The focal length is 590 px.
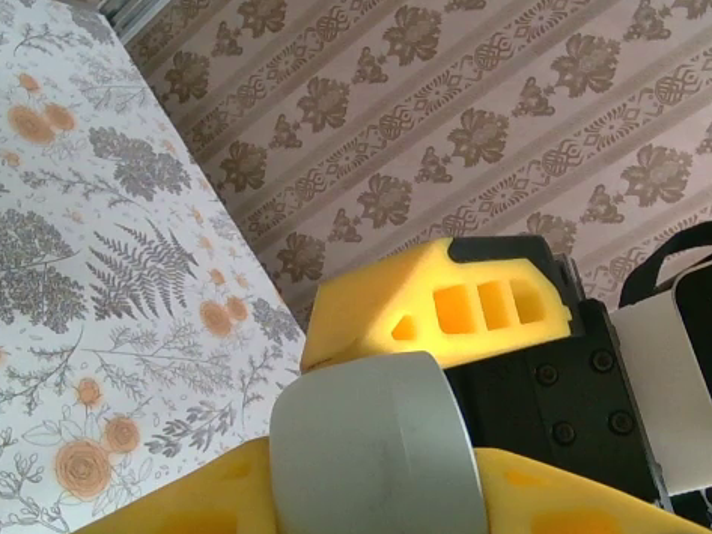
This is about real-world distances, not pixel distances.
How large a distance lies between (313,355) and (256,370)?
19.79 inches

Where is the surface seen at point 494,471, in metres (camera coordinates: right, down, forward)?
(0.018, 0.027, 0.077)

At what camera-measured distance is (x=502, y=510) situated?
0.068 metres

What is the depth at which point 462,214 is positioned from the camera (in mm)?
688

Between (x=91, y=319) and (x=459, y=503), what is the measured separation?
17.74 inches

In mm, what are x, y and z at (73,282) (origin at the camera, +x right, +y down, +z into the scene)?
(-222, 12, 466)

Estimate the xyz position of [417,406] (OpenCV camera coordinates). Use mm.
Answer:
(8, 18, 74)

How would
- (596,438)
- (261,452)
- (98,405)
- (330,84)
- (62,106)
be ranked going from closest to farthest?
1. (261,452)
2. (596,438)
3. (98,405)
4. (62,106)
5. (330,84)

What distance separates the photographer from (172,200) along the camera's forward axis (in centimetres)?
63.2

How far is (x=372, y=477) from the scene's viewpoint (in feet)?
0.228

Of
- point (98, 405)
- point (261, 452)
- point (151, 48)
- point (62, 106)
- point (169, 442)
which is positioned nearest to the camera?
point (261, 452)

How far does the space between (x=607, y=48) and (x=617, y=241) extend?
20.7cm

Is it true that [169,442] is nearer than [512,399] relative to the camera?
No

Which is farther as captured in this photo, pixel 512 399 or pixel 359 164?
pixel 359 164

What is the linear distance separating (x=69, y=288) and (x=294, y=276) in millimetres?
345

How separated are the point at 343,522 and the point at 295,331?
634 millimetres

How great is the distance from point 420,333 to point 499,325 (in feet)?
0.082

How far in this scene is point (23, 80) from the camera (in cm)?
54.1

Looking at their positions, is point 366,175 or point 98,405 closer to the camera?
point 98,405

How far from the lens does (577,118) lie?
0.631 metres

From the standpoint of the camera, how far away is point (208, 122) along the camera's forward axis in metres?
0.778

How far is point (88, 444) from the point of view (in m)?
0.402

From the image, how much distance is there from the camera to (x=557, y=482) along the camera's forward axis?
73 millimetres
